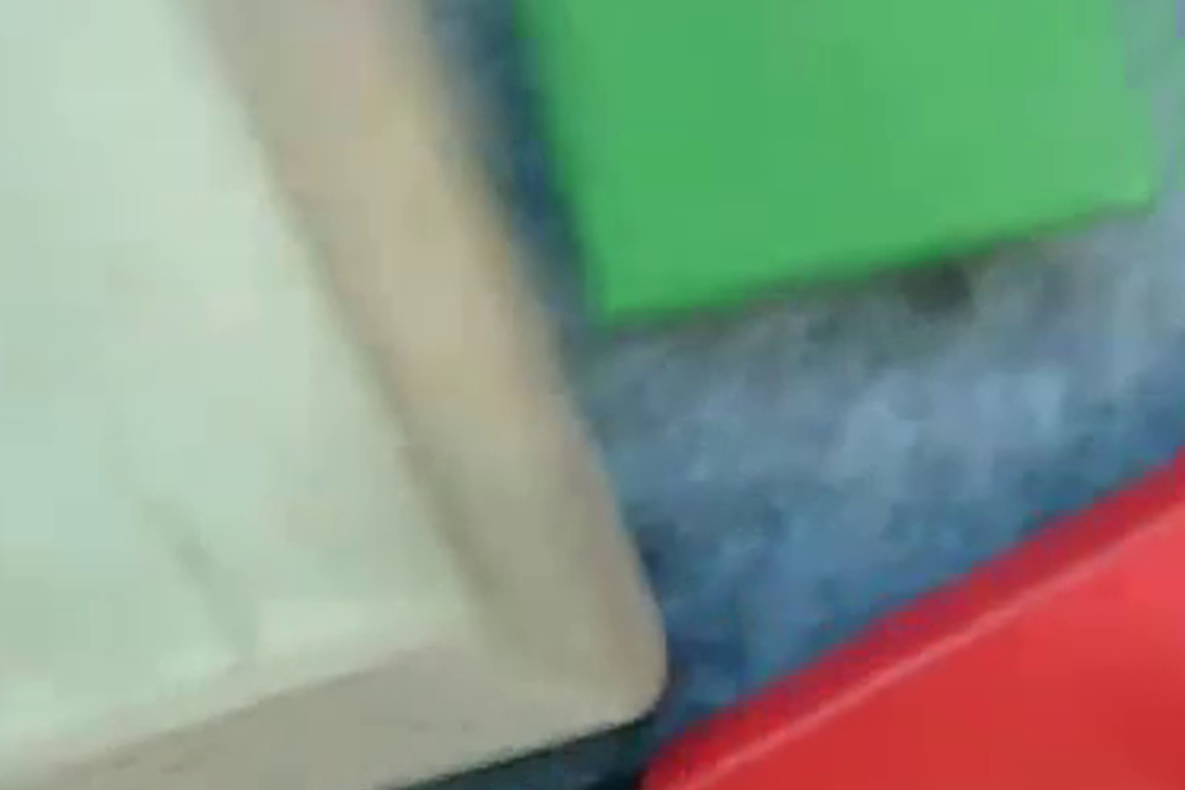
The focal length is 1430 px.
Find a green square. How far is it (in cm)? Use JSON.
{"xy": [820, 4], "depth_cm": 8.4}
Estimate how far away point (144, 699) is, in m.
0.109
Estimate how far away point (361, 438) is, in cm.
9.9
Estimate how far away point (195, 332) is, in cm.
9.9
